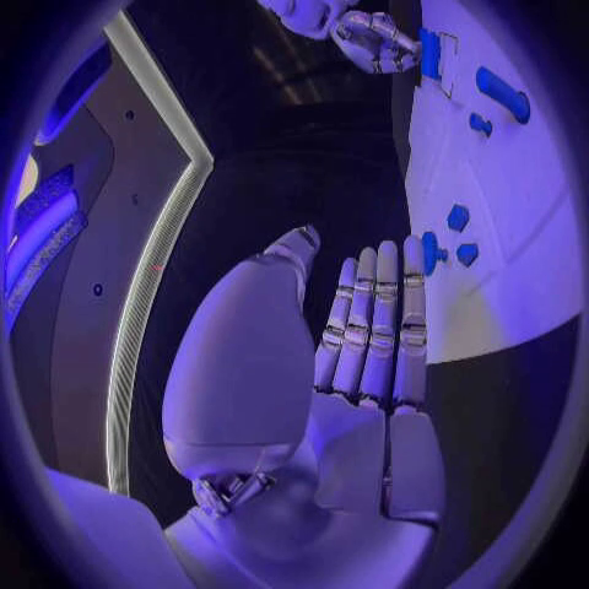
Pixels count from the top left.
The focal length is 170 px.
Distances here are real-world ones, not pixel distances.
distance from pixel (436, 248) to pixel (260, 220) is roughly 94.3 cm
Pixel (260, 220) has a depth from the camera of 97.6 cm.
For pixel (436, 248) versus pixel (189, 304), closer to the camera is pixel (436, 248).
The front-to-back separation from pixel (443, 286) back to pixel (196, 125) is 87.6 cm.
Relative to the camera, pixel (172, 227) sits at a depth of 117.4 cm.
